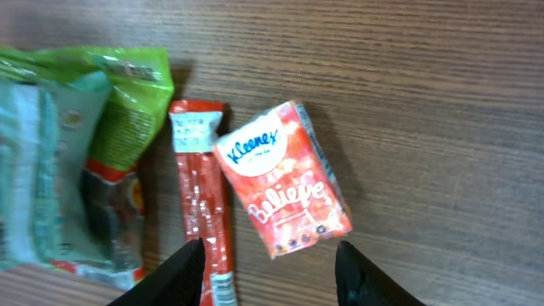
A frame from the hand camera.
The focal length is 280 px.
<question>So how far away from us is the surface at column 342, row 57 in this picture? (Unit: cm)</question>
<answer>~15.3 cm</answer>
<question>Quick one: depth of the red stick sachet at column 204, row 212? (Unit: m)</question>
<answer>~0.173 m</answer>
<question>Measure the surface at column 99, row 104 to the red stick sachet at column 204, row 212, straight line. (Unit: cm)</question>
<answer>~8.9 cm</answer>
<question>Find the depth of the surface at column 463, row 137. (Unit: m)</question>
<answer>~0.148 m</answer>
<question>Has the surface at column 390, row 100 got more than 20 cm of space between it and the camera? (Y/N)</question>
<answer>N</answer>
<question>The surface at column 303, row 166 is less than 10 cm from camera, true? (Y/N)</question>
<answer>N</answer>
